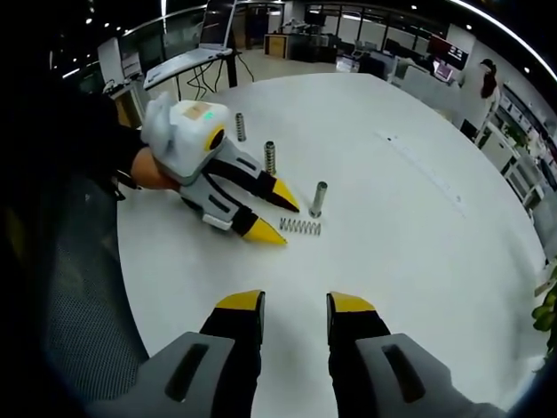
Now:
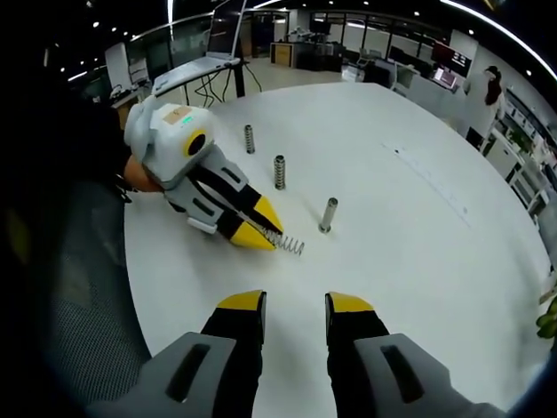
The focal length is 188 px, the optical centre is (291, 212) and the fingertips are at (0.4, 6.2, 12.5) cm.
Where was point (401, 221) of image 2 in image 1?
[394, 208]
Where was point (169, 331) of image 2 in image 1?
[165, 326]
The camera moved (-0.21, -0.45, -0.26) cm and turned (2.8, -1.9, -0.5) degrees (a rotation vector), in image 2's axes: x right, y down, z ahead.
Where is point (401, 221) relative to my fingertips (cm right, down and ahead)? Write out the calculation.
Match in image 1: (394, 208)
Lens distortion: too large to triangulate
Estimated depth ~ 26.6 cm
Right of the camera ~ 17.7 cm
Down from the camera ~ 1.6 cm
Offset = (right, down, depth) - fingertips = (17.7, 1.6, 26.6) - (0.4, 6.2, 12.5) = (17.3, -4.6, 14.1) cm
Between the fingers? no
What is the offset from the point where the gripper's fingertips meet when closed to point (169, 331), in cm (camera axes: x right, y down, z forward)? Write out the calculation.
Match in image 1: (165, 326)
Lens distortion: too large to triangulate
Estimated depth ~ 15.9 cm
Right of the camera ~ -15.0 cm
Down from the camera ~ 14.6 cm
Offset = (right, down, depth) - fingertips = (-15.0, 14.6, 15.9) - (0.4, 6.2, 12.5) = (-15.4, 8.4, 3.4) cm
Between the fingers? no
